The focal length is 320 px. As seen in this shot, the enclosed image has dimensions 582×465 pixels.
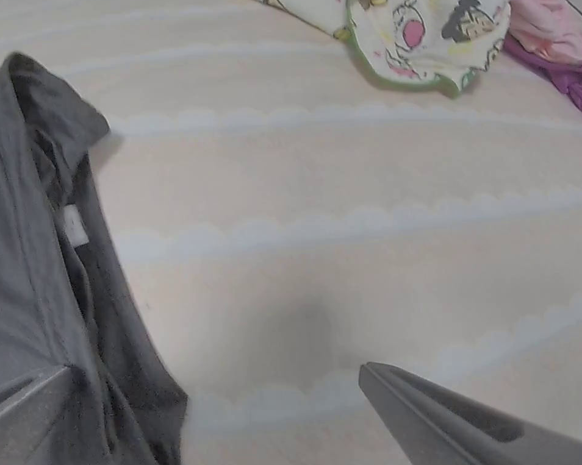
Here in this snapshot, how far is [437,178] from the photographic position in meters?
0.192

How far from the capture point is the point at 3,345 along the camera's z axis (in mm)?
94

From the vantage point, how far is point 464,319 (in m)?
0.153

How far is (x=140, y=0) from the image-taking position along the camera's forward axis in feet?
0.789

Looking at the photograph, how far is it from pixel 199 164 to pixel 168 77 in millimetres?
82

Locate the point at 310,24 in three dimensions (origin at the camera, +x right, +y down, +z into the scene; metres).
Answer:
(0.025, -0.183, 0.254)

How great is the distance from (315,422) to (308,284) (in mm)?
58

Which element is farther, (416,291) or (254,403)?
(416,291)

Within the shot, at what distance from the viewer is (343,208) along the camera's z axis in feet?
0.548

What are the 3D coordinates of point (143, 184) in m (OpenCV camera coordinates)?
(-0.075, -0.025, 0.149)

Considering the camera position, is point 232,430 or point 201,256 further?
point 201,256

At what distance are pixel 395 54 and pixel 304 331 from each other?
9.00 inches

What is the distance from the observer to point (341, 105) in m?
0.205

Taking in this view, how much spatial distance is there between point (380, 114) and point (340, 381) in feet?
0.542

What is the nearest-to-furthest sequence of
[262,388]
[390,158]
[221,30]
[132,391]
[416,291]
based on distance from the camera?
[132,391] < [262,388] < [416,291] < [390,158] < [221,30]

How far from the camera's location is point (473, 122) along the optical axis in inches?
9.06

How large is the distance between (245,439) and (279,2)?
0.321m

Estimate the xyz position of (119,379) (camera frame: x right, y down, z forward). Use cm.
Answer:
(-6.2, 5.8, 10.2)

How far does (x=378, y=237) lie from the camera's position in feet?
0.536

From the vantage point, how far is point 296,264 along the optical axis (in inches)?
5.81

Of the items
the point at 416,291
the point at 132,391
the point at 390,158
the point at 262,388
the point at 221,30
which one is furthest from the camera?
the point at 221,30

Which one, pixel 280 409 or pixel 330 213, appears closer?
pixel 280 409

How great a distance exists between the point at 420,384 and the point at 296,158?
0.423 ft
